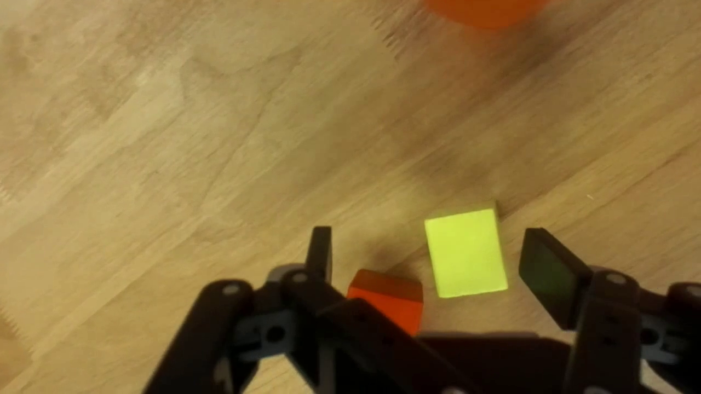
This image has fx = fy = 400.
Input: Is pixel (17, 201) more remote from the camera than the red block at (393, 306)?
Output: yes
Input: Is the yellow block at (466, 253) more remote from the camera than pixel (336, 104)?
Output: no
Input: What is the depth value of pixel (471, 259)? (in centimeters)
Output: 16.4 centimeters
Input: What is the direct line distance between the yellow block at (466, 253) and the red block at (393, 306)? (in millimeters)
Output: 38 millimeters
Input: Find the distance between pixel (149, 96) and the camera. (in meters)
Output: 0.212 meters
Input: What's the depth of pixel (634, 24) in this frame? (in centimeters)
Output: 17.2 centimeters
